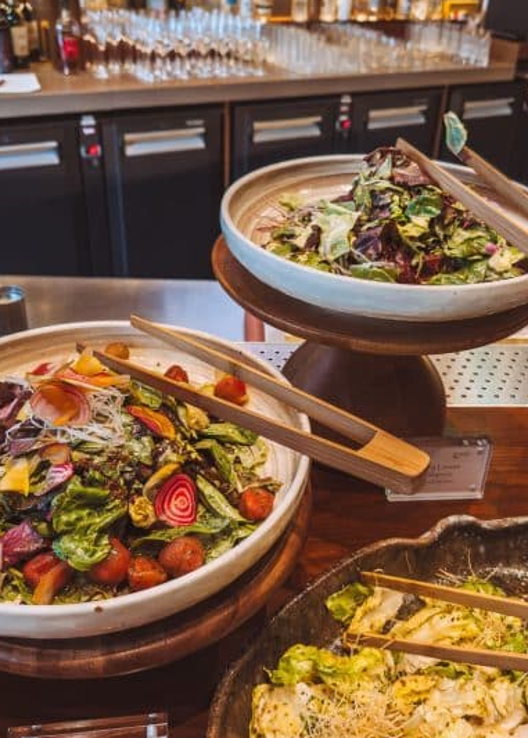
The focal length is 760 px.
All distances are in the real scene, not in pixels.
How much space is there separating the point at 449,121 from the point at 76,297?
1065 millimetres

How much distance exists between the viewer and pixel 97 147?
3.37 m

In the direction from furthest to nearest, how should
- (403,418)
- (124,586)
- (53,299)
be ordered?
(53,299), (403,418), (124,586)

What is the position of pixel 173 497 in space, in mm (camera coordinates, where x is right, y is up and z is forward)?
(-101, -145, 854)

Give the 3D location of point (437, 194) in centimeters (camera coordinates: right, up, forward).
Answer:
(26, 27, 115)

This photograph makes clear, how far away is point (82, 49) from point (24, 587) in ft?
11.1

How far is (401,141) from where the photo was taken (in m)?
1.18

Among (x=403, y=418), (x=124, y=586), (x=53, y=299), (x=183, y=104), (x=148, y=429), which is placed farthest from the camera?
(x=183, y=104)

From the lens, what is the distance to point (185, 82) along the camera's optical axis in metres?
3.44

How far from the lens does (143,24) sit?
3766 millimetres

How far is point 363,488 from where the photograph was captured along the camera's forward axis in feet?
3.79

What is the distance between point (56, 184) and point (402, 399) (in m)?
2.64

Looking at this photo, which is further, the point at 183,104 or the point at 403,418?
the point at 183,104

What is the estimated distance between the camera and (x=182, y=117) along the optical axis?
346 centimetres

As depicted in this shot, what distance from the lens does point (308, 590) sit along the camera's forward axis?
87 centimetres

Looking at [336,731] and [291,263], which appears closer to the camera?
[336,731]

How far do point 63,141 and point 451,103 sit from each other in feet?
6.96

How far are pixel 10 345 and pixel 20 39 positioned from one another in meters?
3.10

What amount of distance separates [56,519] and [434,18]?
5.00 meters

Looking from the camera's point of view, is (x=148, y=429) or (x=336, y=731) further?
(x=148, y=429)

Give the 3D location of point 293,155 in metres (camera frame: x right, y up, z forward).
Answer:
(0.15, 1.08, 3.83)

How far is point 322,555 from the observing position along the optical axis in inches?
41.0

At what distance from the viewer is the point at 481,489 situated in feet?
3.69
